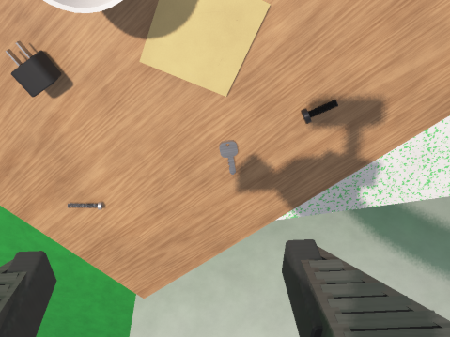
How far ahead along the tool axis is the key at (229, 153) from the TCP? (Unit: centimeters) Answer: Close to 26.2 cm.
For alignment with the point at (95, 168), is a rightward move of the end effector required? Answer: no
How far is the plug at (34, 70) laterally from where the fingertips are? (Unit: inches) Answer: 5.0 in to the left, approximately.
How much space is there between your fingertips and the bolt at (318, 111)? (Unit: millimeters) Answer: 295 mm.
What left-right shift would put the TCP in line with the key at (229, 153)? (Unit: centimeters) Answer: For the key at (229, 153): 4.8 cm to the right.
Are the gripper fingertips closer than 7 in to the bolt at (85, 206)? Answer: no
